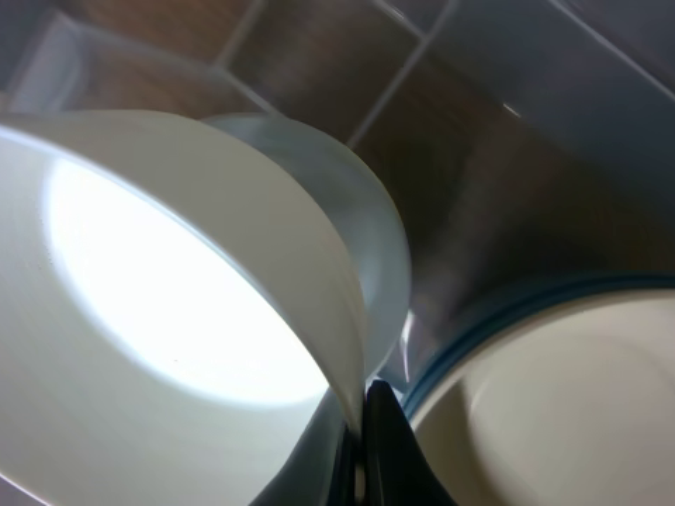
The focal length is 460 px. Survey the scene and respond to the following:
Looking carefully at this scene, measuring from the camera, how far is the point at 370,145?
220 mm

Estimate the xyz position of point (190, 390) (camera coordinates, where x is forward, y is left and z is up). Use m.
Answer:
(0.156, 0.050, -0.046)

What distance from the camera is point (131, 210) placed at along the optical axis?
13.3cm

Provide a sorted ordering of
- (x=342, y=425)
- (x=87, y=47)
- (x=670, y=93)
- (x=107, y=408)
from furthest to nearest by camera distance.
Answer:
(x=87, y=47), (x=670, y=93), (x=107, y=408), (x=342, y=425)

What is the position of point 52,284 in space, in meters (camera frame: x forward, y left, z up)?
(0.144, 0.088, -0.010)

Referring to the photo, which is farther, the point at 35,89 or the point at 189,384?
the point at 35,89

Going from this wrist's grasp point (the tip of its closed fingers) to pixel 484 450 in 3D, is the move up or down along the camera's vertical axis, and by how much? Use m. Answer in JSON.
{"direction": "down", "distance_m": 0.059}

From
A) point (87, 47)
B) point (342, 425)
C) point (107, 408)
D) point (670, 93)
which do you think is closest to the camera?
point (342, 425)

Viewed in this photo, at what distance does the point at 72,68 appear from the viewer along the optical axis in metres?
0.23

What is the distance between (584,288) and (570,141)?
2.73 inches

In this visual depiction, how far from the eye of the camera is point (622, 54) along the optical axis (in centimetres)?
19.7

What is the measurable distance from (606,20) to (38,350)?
255 mm

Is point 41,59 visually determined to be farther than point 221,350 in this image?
Yes

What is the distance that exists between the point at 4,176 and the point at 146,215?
3.6cm

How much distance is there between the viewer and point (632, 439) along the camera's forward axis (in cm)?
20.3

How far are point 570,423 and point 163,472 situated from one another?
17.3 centimetres

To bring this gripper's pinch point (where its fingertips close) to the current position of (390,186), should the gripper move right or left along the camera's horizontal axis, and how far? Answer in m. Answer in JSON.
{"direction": "right", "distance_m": 0.022}

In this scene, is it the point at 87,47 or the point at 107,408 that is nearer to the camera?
the point at 107,408

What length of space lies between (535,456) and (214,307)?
6.59 inches

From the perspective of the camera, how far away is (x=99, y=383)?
0.488ft

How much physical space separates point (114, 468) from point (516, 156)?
201 millimetres

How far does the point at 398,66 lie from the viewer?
0.21 metres

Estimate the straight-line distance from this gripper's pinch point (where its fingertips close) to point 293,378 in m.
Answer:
0.06

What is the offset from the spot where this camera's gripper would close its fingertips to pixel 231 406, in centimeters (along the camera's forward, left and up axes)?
(6.1, 3.9, -1.8)

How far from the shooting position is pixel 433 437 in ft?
0.64

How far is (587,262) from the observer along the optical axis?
21.6 cm

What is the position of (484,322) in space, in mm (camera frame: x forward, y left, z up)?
(227, -74, -35)
